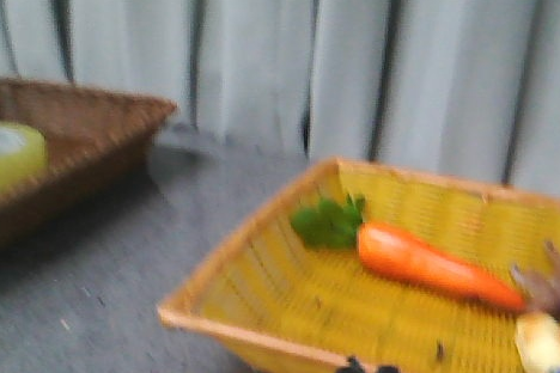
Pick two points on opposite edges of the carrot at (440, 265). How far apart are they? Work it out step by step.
True size: about 18.4 cm
Endpoints: (303, 209), (523, 299)
Size in pixels = sqrt((523 - 303)^2 + (299 - 209)^2) = 238 px
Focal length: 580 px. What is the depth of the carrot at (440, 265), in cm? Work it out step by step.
Distance from the camera = focal length * true size / size in pixels = 580 * 18.4 / 238 = 44.8 cm
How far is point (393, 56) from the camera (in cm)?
66.1
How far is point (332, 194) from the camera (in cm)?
52.5
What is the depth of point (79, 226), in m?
0.512
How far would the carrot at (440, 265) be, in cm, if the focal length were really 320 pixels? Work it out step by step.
Distance from the camera = focal length * true size / size in pixels = 320 * 18.4 / 238 = 24.7 cm
